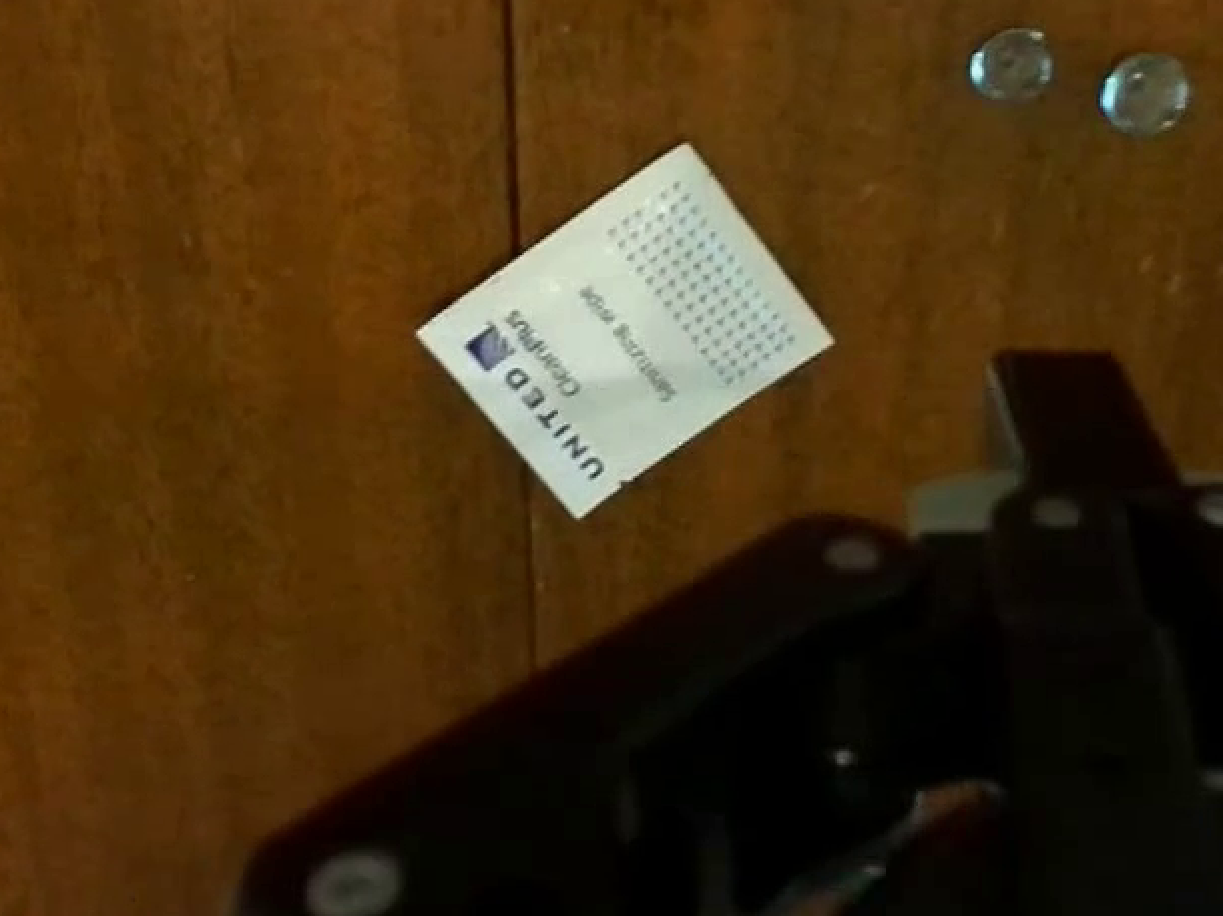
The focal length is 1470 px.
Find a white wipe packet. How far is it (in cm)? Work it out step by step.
Position in the image: (641, 322)
Edge pixels: (497, 425), (758, 241)
Size in pixels = √((758 - 497)² + (425 - 241)²) = 319 px
Real size ≈ 7.9 cm
Depth = focal length × real size / size in pixels = 1470 × 7.9 / 319 = 36.4 cm
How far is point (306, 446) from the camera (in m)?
0.361
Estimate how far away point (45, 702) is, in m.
0.374
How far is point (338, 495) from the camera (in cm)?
36.6
